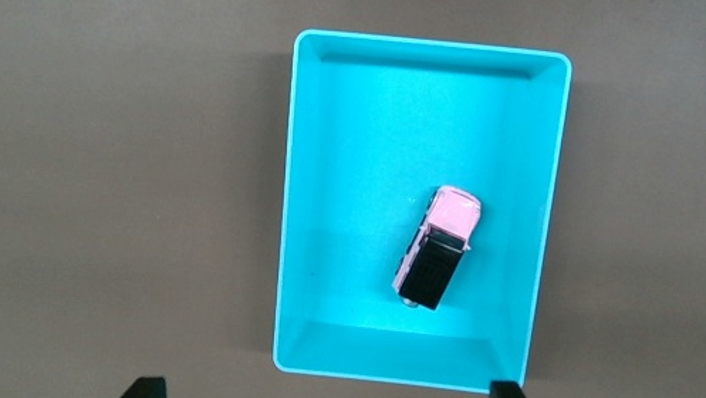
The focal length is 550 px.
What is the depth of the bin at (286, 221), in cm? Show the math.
Real span ≈ 24.4 cm
Edges: (284, 200), (549, 225)
Span in the image = sqrt((549 - 284)^2 + (225 - 200)^2) = 266 px
Depth = focal length * real span / span in the image = 550 * 24.4 / 266 = 50.5 cm
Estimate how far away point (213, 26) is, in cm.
57.5
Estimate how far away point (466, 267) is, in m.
0.609
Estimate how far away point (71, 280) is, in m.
0.630
